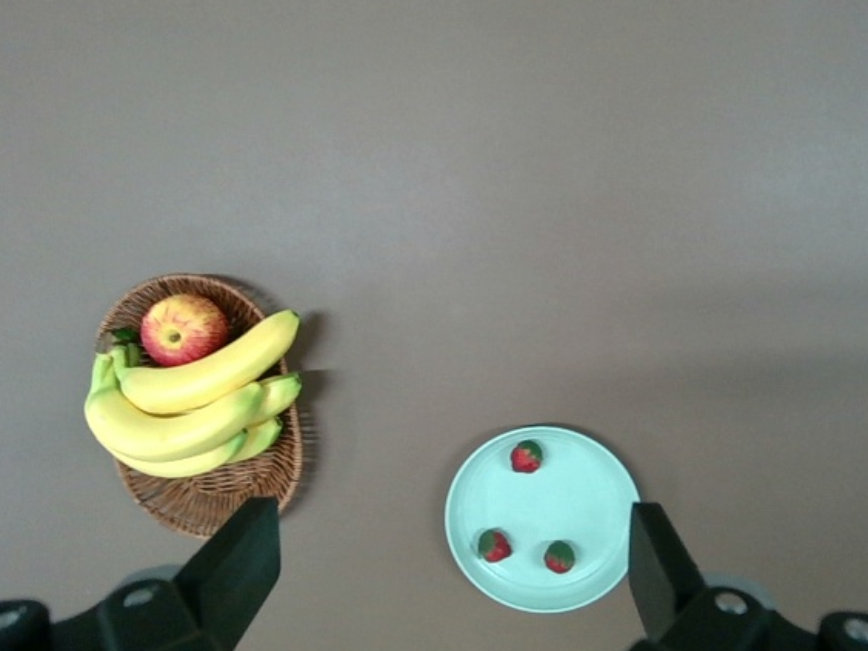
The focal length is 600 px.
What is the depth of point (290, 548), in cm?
65.3
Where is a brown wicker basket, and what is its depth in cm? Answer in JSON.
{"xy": [191, 505], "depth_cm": 63.8}
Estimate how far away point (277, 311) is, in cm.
62.6
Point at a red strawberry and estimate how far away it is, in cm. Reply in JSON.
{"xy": [527, 454], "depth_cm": 59.8}
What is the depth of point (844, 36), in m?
0.559
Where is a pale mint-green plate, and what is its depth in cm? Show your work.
Location: (577, 497)
Edge pixels: (524, 610), (553, 426)
Apparent size = √((553 - 524)² + (610 - 426)²) = 186 px
Physical size ≈ 20.0 cm
Distance = focal length × physical size / apparent size = 600 × 20.0 / 186 = 64.5 cm
